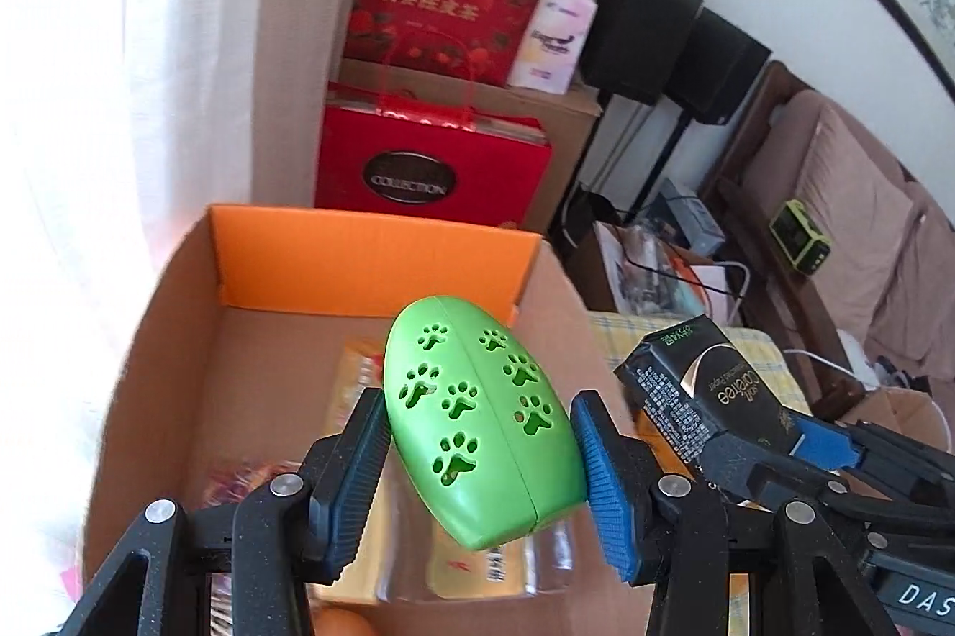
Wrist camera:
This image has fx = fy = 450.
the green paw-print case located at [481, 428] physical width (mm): 41
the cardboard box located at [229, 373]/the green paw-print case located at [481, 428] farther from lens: cardboard box
